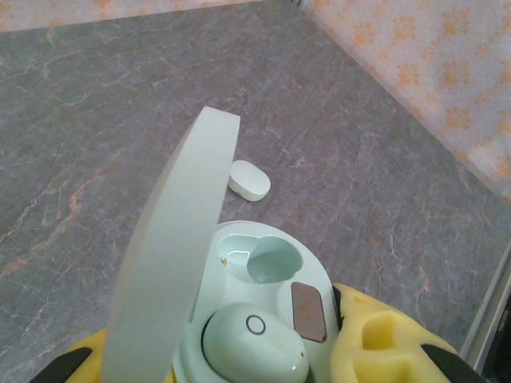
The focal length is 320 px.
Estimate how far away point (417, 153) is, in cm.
61.0
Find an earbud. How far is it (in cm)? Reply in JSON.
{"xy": [249, 346], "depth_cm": 6.1}
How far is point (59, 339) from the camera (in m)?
0.272
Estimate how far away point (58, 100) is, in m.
0.393
